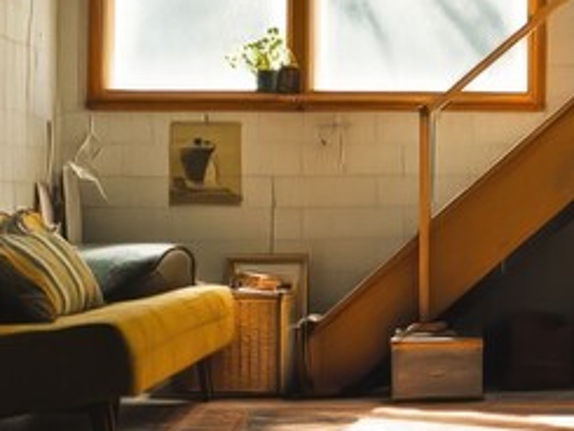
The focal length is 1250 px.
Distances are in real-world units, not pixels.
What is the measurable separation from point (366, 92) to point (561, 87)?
97 cm

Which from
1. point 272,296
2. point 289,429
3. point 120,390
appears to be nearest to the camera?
point 120,390

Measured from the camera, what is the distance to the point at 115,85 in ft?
21.2

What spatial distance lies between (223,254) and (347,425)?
1.70 m

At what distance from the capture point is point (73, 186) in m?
6.34

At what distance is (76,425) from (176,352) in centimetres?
71

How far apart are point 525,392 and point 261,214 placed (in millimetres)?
1599

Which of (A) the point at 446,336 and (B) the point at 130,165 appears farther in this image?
(B) the point at 130,165

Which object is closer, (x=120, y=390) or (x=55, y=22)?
(x=120, y=390)

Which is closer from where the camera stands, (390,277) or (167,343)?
(167,343)

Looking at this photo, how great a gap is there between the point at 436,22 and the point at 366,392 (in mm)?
1886

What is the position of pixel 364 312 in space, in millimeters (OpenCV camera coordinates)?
(341, 429, 5546)

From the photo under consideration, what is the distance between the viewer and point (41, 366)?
12.7 feet

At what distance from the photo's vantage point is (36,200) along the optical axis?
605cm

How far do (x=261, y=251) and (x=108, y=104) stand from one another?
3.40 feet

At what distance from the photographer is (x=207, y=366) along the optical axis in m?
5.63

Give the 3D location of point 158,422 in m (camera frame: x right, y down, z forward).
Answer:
(-0.50, 0.81, 5.07)

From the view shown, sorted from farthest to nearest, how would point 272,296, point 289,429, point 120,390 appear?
point 272,296 > point 289,429 > point 120,390

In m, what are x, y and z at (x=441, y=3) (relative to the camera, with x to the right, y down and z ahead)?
(0.77, -1.06, 6.22)

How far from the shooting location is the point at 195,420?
16.7ft

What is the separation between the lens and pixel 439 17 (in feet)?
20.4

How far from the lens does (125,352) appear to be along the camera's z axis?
3.95 m

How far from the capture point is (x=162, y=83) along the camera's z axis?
6.43 metres
